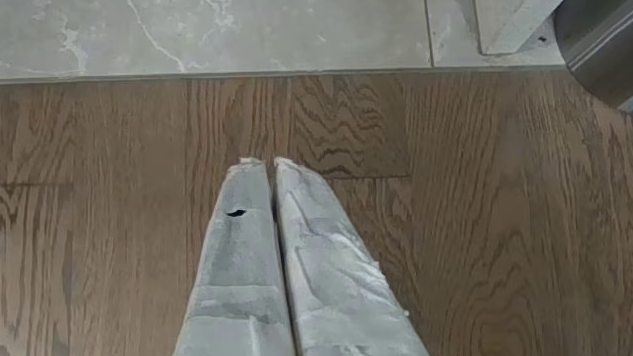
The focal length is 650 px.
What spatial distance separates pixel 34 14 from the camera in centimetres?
77.5

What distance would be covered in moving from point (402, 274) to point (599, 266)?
0.223 meters

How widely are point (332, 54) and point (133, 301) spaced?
1.244ft

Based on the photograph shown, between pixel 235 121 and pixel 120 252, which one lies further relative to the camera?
pixel 235 121

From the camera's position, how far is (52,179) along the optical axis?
28.25 inches

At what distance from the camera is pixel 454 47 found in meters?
0.839

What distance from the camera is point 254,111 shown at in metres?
0.778

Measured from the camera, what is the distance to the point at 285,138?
2.540 feet

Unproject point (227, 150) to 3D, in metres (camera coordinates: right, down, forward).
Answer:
(-0.107, -0.031, 0.759)

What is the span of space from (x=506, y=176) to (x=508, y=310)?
0.509 feet

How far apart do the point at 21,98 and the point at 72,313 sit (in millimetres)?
267

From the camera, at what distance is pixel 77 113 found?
0.746 m

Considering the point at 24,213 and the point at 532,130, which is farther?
the point at 532,130

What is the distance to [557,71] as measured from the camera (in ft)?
2.780

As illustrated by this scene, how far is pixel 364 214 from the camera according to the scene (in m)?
0.757

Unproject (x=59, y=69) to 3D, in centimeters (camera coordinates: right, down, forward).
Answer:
(-31.2, -13.2, 75.8)

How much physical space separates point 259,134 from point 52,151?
244 millimetres

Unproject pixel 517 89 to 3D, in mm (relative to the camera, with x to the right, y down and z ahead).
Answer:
(234, -104, 833)

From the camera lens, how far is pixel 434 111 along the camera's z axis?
2.659ft

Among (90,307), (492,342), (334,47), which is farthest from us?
(334,47)

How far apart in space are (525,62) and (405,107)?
0.527 feet

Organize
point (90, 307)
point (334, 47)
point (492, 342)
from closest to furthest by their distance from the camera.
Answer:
point (90, 307) < point (492, 342) < point (334, 47)

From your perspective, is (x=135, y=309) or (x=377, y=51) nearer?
(x=135, y=309)
